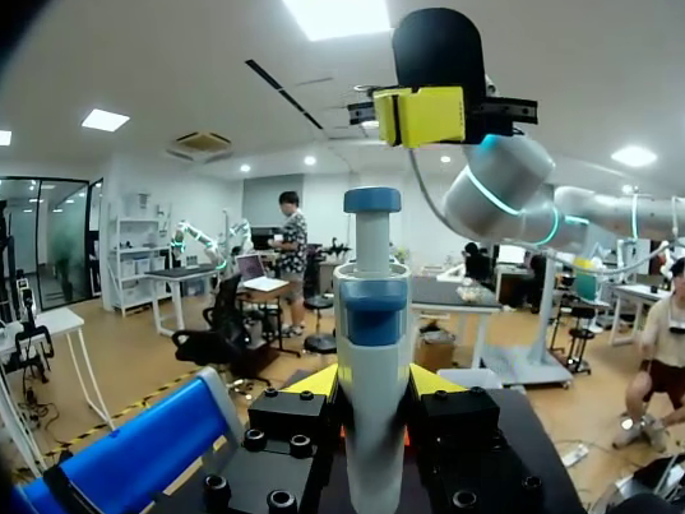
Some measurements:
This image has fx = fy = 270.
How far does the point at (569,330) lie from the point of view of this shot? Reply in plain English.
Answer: About 6.2 ft.
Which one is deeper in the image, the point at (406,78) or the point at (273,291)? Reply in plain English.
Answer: The more distant is the point at (273,291).
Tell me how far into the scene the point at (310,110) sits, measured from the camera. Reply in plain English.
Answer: 9.2 ft.
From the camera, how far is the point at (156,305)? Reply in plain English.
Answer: Its depth is about 8.9 ft.
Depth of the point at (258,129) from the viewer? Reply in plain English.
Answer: About 10.9 ft from the camera.
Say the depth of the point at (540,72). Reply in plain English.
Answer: I'd say 4.5 ft.
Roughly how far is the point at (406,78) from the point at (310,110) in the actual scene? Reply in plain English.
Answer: Approximately 10.2 ft.
